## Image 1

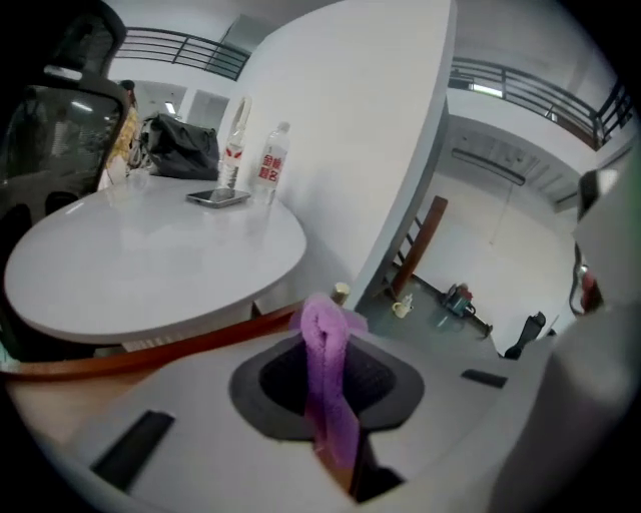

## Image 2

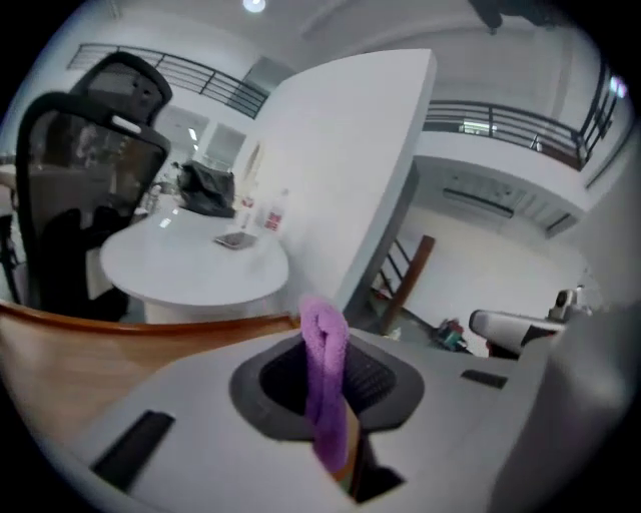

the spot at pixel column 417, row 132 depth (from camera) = 400 millimeters
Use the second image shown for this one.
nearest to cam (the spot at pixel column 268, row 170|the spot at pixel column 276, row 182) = The spot at pixel column 276, row 182
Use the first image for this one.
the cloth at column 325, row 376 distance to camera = 84 millimeters
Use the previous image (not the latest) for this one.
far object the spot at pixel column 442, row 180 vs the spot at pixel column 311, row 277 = The spot at pixel column 442, row 180
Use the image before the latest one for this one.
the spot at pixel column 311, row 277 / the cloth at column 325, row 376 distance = 411 millimeters
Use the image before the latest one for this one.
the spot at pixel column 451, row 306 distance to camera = 2130 millimeters
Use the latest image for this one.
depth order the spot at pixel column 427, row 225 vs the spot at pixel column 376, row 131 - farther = The spot at pixel column 427, row 225
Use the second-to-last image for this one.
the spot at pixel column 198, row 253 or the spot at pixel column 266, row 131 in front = The spot at pixel column 198, row 253
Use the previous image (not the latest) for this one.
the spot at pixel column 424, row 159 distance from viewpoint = 296 millimeters
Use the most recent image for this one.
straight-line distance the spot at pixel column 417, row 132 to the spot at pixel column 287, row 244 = 716 millimeters
